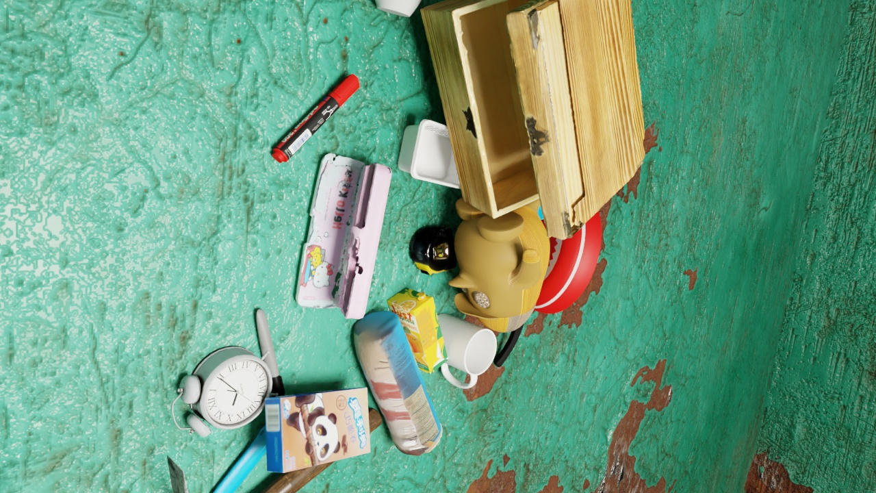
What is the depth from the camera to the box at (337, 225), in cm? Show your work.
Edges: (356, 159), (328, 307)
Real size across the view ≈ 19.3 cm
Size in the image = sqrt((356 - 328)^2 + (307 - 159)^2) = 151 px
Focal length ≈ 630 px
Distance = focal length * real size / size in the image = 630 * 19.3 / 151 = 80.5 cm
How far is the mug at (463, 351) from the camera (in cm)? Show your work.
Edges: (462, 319), (462, 389)
Real size across the view ≈ 10.9 cm
Size in the image = 389 - 319 = 70 px
Distance = focal length * real size / size in the image = 630 * 10.9 / 70 = 98.1 cm
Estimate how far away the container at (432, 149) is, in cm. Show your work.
Edges: (429, 119), (429, 182)
Real size across the view ≈ 9.0 cm
Size in the image = 182 - 119 = 63 px
Distance = focal length * real size / size in the image = 630 * 9.0 / 63 = 90.0 cm
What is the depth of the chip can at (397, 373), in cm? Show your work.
Edges: (368, 313), (423, 453)
Real size across the view ≈ 21.9 cm
Size in the image = sqrt((423 - 368)^2 + (453 - 313)^2) = 150 px
Distance = focal length * real size / size in the image = 630 * 21.9 / 150 = 92.0 cm
